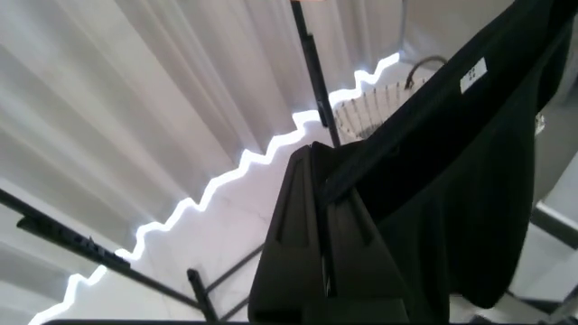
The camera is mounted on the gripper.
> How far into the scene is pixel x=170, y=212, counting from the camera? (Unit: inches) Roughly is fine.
approx. 57 inches
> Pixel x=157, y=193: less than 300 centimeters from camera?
yes
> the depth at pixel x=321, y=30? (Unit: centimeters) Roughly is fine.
approx. 137 centimeters
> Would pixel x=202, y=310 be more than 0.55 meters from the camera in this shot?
yes
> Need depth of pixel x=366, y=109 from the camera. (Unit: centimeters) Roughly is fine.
approx. 99 centimeters
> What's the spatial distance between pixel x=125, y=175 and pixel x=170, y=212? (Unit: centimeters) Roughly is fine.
approx. 31 centimeters
